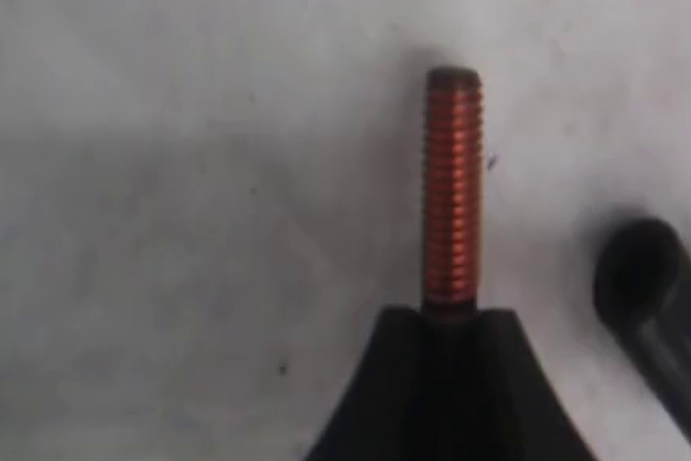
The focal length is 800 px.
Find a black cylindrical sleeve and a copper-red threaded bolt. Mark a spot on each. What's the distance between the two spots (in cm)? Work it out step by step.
Black cylindrical sleeve: at (683, 338), depth ~ 12.9 cm
Copper-red threaded bolt: at (452, 181), depth ~ 11.3 cm
Gap across the image ~ 4.6 cm
Depth gap = 12.9 - 11.3 = 1.6 cm
Straight-line distance = sqrt(gap across the image**2 + depth gap**2) = sqrt(4.6**2 + 1.6**2) = 4.9 cm
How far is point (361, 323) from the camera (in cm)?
13.9
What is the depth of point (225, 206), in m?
0.128
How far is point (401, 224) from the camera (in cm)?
13.3
